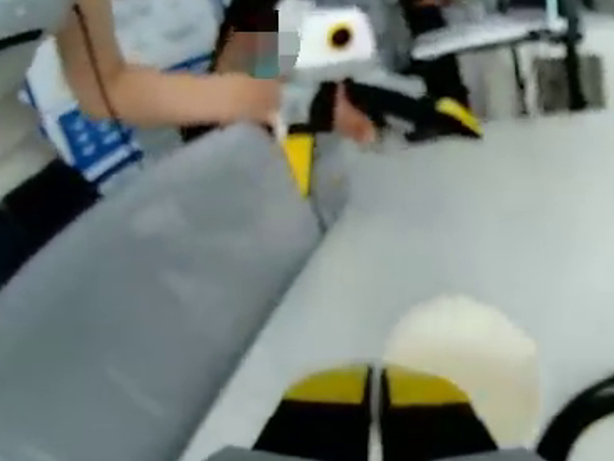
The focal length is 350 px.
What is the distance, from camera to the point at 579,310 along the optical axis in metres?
0.187

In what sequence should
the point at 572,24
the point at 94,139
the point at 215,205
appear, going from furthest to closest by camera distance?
the point at 94,139 → the point at 572,24 → the point at 215,205

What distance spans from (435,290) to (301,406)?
0.208 metres

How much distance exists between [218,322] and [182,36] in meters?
1.856

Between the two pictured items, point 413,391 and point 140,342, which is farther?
point 140,342

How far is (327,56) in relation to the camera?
0.282 m

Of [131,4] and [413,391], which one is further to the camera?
[131,4]

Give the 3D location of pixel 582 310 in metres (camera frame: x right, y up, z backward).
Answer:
(0.184, -0.060, -0.185)

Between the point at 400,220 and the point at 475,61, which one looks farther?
the point at 475,61

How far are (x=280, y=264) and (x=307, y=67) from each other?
0.196m

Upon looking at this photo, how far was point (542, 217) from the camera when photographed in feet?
0.921

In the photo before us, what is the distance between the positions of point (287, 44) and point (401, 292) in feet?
0.778

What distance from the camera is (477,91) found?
154.9cm

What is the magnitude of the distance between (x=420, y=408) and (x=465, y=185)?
0.351m

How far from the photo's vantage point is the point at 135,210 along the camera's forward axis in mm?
290

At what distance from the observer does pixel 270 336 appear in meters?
0.295

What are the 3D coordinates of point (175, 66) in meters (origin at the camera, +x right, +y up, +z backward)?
(-0.728, 0.838, -1.653)

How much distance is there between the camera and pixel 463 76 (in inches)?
61.87

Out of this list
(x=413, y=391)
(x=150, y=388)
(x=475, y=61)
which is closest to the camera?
(x=413, y=391)

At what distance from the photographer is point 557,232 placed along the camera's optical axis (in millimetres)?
257

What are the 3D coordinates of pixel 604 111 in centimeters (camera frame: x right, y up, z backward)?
(47.3, 19.1, -40.2)

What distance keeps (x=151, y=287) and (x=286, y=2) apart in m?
0.277

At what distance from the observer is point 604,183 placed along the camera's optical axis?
27.4 centimetres
